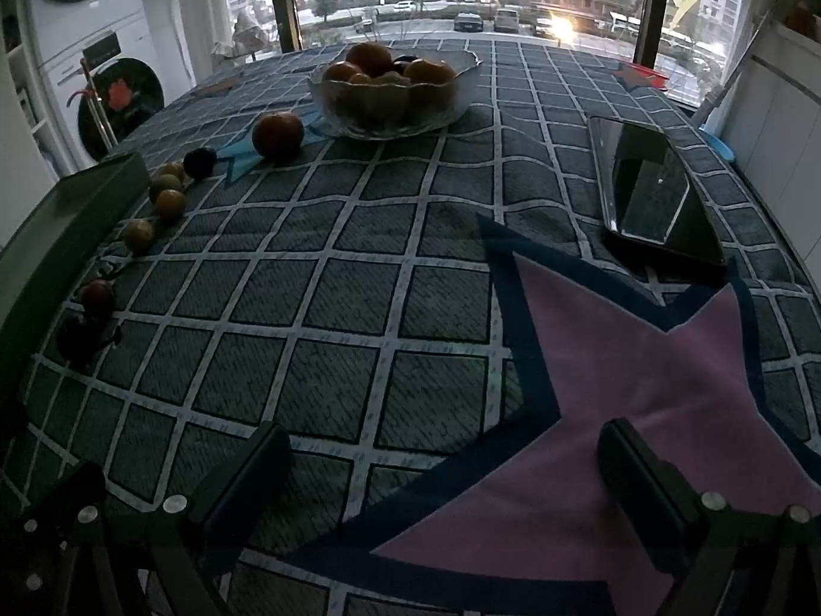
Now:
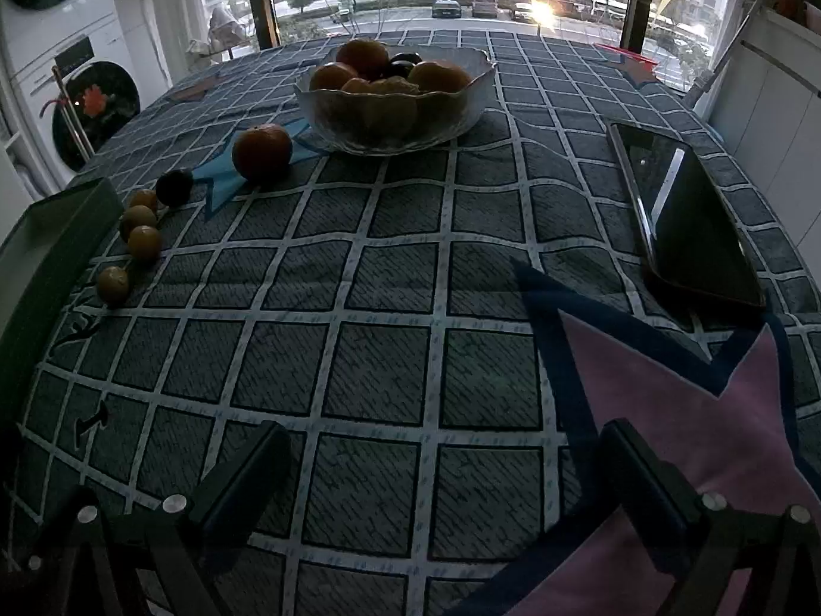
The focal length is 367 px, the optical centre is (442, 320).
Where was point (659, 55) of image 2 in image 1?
[678, 73]
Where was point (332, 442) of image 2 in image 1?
[307, 346]
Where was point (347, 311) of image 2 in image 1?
[334, 250]
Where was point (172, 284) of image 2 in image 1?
[192, 235]
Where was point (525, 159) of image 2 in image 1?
[502, 142]
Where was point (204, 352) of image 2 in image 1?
[213, 283]
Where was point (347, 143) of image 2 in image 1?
[350, 128]
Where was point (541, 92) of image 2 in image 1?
[532, 92]
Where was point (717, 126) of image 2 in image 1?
[727, 141]
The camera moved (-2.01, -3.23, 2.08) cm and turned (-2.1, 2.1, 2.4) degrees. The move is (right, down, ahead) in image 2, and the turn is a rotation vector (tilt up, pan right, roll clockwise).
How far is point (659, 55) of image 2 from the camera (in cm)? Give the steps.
In image 1: (678, 73)
Lens distortion: too large to triangulate
Estimated depth ≈ 126.4 cm
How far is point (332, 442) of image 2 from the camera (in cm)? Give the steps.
In image 1: (307, 346)
Lens distortion: too large to triangulate
Estimated depth ≈ 11.0 cm
